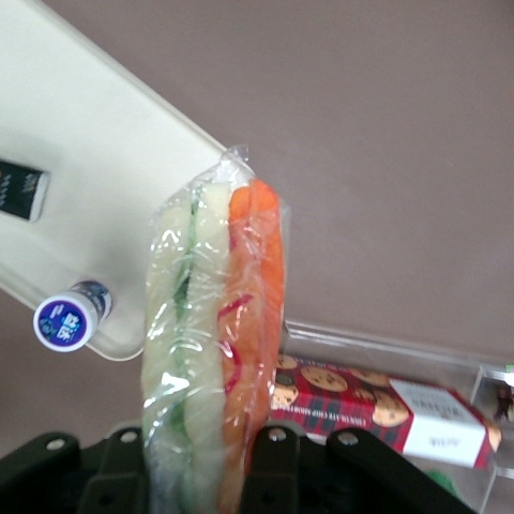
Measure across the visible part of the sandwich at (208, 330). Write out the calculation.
Physical size ≈ 3.9 cm
Edge pixels: (146, 327), (280, 334)
Size in the image = √((280 − 146)² + (334 − 327)²) = 134 px
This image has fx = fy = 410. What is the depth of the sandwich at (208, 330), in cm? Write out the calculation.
Depth = focal length × physical size / size in the image = 410 × 3.9 / 134 = 11.9 cm
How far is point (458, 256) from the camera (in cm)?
48.1
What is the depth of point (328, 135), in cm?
45.4
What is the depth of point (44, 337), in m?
0.382
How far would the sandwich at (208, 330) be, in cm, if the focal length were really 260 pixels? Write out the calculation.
Depth = focal length × physical size / size in the image = 260 × 3.9 / 134 = 7.6 cm
